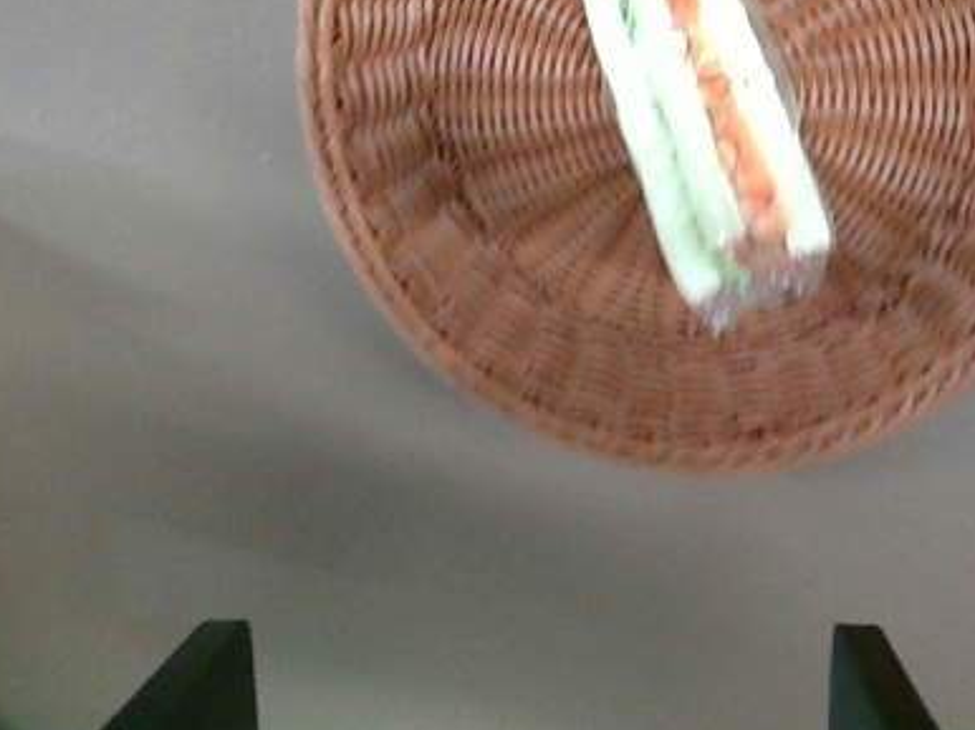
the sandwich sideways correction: 3.7 cm to the right
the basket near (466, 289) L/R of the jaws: left
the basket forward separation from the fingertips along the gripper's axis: 24.7 cm
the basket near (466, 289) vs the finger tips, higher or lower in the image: higher
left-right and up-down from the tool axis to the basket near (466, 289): 5.1 cm to the left; 2.6 cm up
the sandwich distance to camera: 30.8 cm
